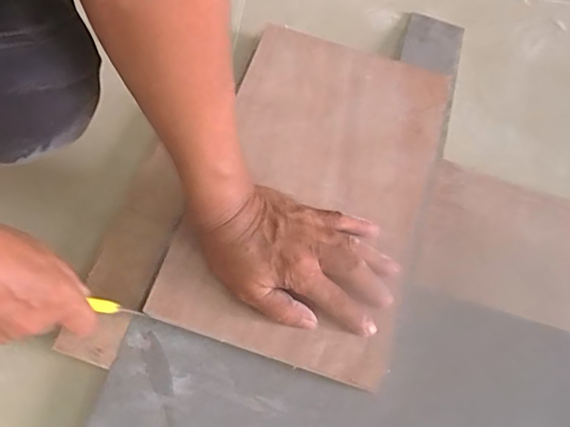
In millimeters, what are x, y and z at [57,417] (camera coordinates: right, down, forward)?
(-187, 168, 401)

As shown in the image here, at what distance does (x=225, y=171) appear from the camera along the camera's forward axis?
1.179ft

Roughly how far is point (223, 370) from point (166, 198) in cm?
17.3

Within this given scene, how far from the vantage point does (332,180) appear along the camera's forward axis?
1.516 ft

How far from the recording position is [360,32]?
0.572m

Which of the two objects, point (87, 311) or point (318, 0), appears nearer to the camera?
point (87, 311)

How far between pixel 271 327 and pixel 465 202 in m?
0.227

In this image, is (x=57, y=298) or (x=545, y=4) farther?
(x=545, y=4)

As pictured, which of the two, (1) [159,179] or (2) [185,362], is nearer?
(2) [185,362]

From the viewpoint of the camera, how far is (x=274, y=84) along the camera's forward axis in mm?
499

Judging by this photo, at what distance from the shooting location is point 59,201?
1.586 ft

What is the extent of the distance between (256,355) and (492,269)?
9.03 inches

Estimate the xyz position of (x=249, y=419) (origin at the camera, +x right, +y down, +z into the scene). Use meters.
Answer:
(-0.029, 0.167, 0.393)

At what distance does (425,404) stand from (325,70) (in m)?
0.337

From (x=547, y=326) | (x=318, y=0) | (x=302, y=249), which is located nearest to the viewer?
(x=302, y=249)

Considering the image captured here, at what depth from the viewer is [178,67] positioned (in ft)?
0.904

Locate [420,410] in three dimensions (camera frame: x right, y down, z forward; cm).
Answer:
(10.8, 15.8, 38.9)

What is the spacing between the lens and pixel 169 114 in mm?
302

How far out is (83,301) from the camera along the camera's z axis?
36.9 centimetres

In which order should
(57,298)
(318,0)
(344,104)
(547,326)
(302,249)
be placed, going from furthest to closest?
(318,0)
(344,104)
(547,326)
(302,249)
(57,298)

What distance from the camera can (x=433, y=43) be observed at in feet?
1.904

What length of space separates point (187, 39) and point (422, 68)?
0.351 metres

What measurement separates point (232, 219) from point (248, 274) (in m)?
0.046
